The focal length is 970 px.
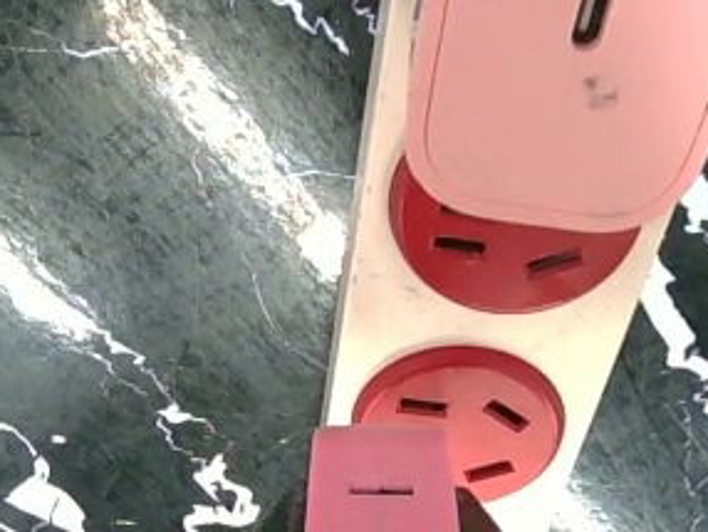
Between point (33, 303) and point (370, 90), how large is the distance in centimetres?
8.3

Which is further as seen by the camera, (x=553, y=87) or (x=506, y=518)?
(x=506, y=518)

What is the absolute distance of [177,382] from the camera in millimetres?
203

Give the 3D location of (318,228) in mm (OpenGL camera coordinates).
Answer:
(-6, 6, -180)

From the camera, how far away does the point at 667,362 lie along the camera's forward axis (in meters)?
0.19

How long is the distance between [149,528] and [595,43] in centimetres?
18.2

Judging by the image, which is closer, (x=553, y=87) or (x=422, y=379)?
(x=553, y=87)

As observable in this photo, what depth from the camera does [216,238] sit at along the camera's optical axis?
0.18 meters

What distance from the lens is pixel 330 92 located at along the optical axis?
0.543ft

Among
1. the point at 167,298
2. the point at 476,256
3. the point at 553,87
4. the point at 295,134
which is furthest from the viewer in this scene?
the point at 167,298

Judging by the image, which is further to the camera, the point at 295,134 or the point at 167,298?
the point at 167,298

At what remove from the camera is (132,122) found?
17.0 centimetres

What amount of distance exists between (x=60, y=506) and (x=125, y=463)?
23 mm

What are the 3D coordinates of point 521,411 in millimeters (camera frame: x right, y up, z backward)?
(28, -25, -161)

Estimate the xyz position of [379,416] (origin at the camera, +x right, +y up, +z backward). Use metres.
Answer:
(0.005, -0.026, -0.164)

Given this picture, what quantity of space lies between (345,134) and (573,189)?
0.277 ft

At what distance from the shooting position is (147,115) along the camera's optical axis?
169 millimetres

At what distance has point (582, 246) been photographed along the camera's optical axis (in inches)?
5.60

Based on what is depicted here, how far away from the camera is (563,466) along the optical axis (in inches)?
6.73

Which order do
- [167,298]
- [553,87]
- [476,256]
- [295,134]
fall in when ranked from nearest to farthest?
[553,87] < [476,256] < [295,134] < [167,298]

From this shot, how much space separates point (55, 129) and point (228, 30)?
0.04 metres

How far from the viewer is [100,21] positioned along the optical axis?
0.16 meters
